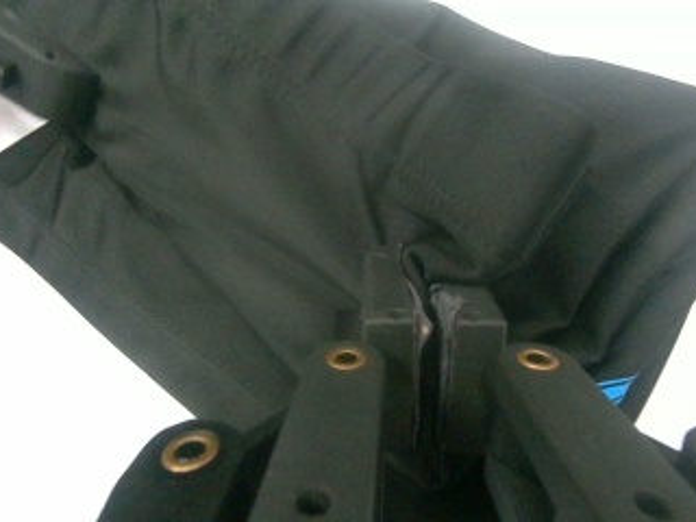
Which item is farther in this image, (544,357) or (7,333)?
(7,333)

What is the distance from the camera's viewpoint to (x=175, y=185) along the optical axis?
15.2 centimetres

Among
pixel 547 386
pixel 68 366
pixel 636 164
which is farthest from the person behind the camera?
pixel 68 366

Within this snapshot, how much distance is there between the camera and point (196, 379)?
0.116 metres

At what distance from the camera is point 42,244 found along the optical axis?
156 mm

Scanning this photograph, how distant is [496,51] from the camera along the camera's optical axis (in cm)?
11.9

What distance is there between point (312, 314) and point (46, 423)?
0.261 ft

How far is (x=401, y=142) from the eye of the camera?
0.114m

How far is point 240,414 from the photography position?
0.109 meters

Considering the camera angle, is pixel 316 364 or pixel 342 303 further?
pixel 342 303

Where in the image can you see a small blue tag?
(616, 388)

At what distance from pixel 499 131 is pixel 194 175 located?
0.306 ft

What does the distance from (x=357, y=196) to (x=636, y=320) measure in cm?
6.7

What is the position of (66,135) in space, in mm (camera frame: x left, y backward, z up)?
(101, -173, 45)

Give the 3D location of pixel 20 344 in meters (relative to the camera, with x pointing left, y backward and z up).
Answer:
(0.098, -0.145, -0.025)

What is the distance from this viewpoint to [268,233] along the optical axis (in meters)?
0.129

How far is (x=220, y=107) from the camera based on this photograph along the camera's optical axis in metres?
0.147

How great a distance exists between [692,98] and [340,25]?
3.57 inches
